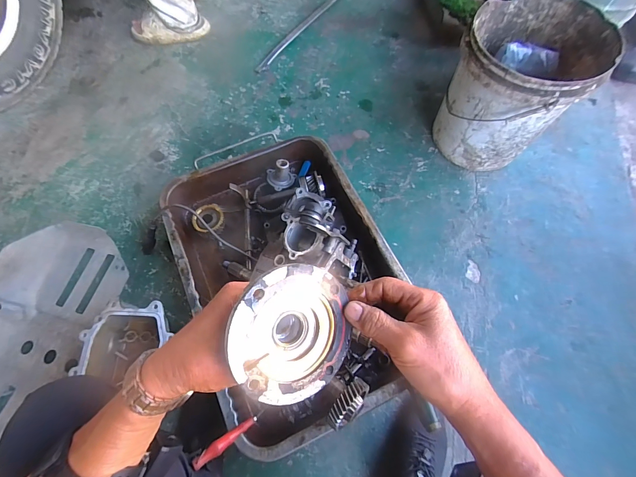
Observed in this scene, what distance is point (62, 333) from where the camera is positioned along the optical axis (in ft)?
2.260

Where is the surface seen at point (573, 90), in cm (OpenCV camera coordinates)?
(48.2, -28.2, 62.0)

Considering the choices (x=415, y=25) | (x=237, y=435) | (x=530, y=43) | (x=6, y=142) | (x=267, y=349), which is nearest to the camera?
(x=267, y=349)

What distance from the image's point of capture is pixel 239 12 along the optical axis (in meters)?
1.116

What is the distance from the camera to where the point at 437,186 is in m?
0.892

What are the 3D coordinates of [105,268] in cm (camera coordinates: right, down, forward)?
(-52.0, 7.2, 73.9)

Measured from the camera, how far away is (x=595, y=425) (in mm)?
699

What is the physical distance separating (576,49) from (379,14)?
26.47 inches

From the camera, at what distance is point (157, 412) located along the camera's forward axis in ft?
0.826

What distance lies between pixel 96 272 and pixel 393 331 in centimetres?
77.0

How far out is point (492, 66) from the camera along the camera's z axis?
64.5 centimetres

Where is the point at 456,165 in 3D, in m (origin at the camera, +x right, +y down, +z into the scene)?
(0.389, -0.208, 0.911)

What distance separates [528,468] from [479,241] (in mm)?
680

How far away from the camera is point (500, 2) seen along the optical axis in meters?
0.723

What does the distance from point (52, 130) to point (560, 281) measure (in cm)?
146.9

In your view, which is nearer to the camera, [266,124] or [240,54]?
[266,124]

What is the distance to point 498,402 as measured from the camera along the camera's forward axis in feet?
0.794

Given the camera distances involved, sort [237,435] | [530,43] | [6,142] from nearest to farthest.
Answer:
[237,435] → [530,43] → [6,142]

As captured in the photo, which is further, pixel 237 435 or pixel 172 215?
pixel 172 215

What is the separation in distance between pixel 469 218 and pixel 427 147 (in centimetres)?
24.0

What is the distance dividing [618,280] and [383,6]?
112.5 centimetres

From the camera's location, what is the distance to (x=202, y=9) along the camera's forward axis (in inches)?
44.29
